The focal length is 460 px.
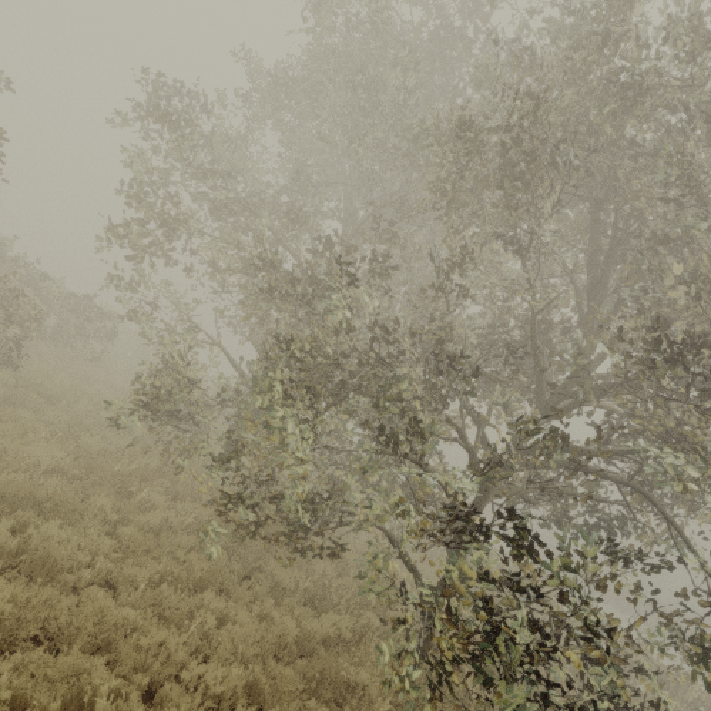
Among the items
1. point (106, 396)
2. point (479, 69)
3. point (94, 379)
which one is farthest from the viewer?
point (94, 379)

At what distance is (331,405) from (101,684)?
4755 mm

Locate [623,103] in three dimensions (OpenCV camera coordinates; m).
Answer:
(3.59, -3.36, 6.00)

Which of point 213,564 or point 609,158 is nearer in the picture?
point 609,158

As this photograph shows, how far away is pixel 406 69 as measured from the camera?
9666mm

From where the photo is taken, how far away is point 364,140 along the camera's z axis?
419 inches

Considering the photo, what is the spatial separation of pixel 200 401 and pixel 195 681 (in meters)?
6.26

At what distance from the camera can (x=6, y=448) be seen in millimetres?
8353

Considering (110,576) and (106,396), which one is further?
(106,396)

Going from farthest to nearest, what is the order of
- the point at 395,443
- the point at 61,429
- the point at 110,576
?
the point at 61,429
the point at 110,576
the point at 395,443

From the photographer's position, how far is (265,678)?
6.04 meters

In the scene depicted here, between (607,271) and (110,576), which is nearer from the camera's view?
(110,576)

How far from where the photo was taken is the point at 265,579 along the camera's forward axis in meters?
9.05

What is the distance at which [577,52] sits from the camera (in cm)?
650

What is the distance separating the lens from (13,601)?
16.5 feet

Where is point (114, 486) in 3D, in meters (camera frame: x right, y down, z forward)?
(-5.06, 2.78, 9.80)

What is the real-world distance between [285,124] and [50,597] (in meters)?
12.4

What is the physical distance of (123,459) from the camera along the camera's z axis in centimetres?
1092

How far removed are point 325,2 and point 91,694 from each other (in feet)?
43.5

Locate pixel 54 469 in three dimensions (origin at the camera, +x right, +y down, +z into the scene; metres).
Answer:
(-5.98, 2.29, 9.30)

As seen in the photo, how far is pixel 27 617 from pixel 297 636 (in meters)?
4.12

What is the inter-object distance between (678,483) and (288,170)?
50.0 feet

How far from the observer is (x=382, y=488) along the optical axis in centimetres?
557
